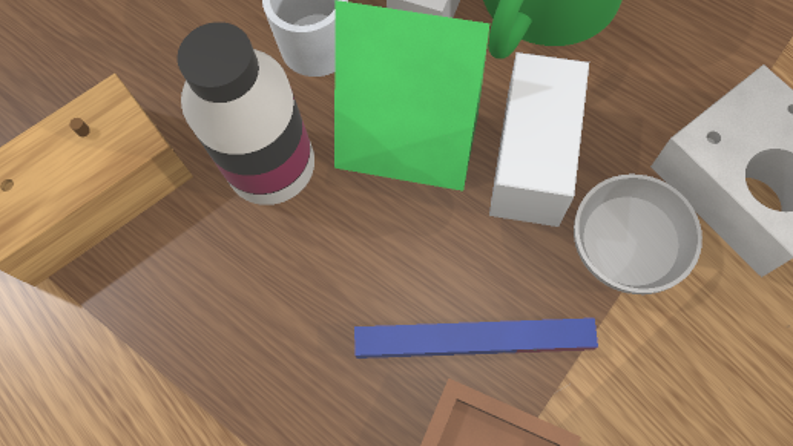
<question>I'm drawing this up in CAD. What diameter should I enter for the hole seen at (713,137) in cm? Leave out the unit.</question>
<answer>0.7</answer>
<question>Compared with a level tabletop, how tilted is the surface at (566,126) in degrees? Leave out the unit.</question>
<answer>0</answer>
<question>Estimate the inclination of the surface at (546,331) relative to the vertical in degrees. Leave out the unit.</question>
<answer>90</answer>
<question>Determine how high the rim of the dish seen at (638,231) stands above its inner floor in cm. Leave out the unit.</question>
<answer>1.4</answer>
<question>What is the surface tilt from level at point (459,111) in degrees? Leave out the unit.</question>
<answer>62</answer>
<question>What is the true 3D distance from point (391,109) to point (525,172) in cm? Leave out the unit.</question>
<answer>7.2</answer>
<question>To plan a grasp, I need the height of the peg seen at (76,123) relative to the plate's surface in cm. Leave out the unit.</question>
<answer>0.8</answer>
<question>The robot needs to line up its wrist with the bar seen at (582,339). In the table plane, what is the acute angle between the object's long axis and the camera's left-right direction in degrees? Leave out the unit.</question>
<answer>2</answer>
